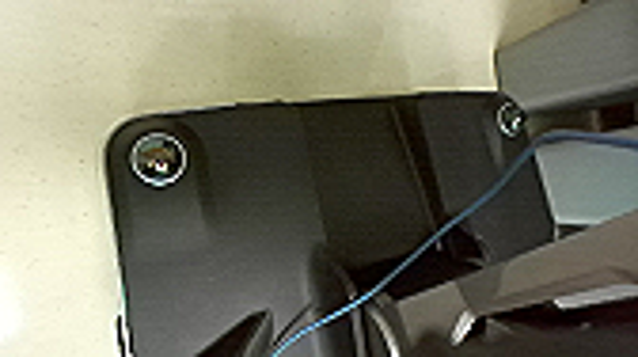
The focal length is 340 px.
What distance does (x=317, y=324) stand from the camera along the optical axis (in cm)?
38.3

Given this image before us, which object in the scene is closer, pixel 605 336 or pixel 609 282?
pixel 605 336

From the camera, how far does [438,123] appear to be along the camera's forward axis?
20.60 inches

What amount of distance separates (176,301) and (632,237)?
38.5 cm

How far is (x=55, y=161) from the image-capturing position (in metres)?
0.572

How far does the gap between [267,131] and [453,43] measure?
0.738 metres

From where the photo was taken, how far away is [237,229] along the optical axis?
393 mm

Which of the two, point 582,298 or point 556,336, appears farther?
point 582,298

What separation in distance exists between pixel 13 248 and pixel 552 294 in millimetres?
706

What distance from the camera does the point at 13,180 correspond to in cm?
54.8

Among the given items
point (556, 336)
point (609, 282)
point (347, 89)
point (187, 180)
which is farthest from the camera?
point (347, 89)

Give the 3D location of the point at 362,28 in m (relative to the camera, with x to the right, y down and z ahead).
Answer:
(0.105, -0.361, 0.828)

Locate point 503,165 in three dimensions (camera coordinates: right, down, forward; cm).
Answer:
(30.1, -2.2, 56.2)

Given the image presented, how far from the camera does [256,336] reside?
11.0cm

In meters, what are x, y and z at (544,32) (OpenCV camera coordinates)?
(0.566, -0.367, 0.862)

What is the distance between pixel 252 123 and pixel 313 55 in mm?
421

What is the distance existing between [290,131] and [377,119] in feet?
0.548

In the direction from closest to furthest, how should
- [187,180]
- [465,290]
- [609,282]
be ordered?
1. [609,282]
2. [465,290]
3. [187,180]

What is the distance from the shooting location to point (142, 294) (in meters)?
0.356

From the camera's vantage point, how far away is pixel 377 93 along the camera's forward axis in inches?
32.78

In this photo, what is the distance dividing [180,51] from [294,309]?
0.534 meters

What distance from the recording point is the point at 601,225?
226mm

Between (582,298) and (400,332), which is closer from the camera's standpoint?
(582,298)
